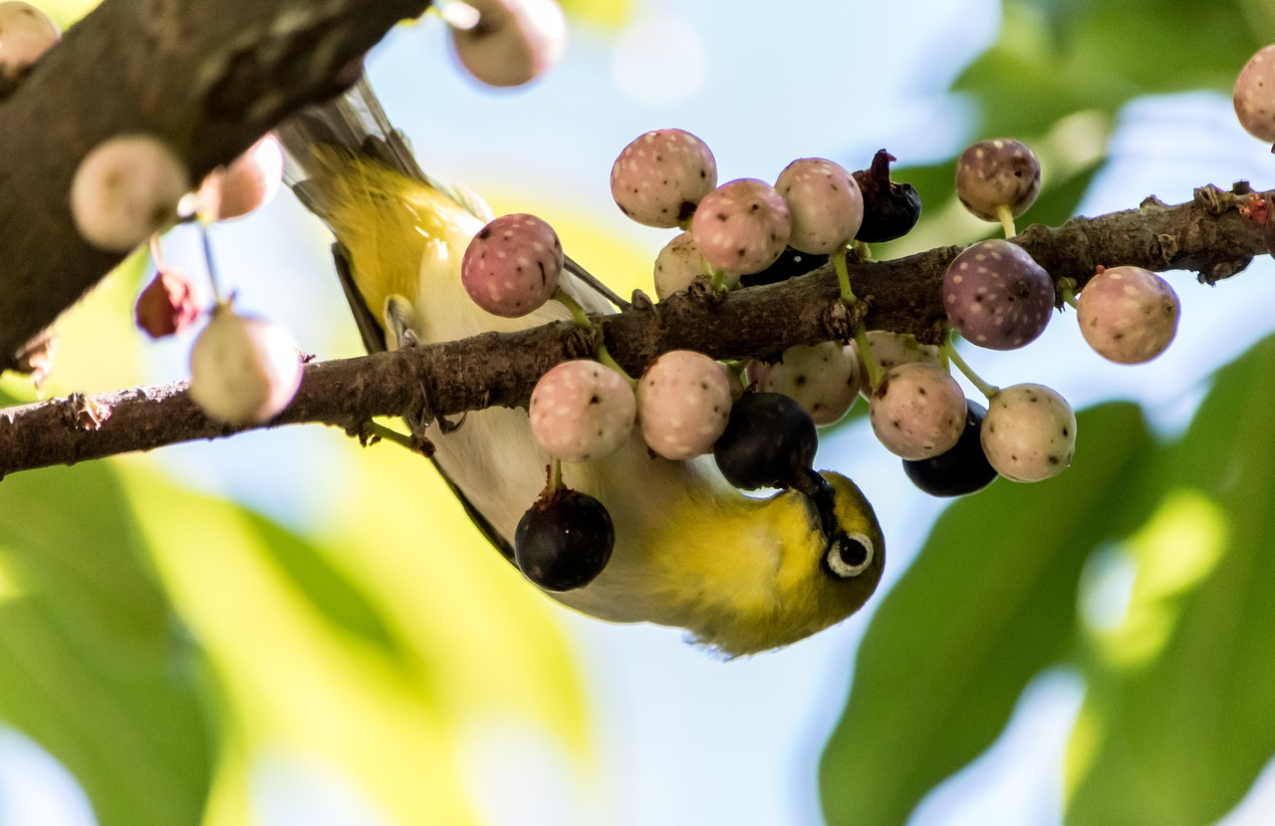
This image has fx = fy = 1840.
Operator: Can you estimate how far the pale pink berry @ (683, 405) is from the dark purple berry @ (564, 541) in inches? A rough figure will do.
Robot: 1
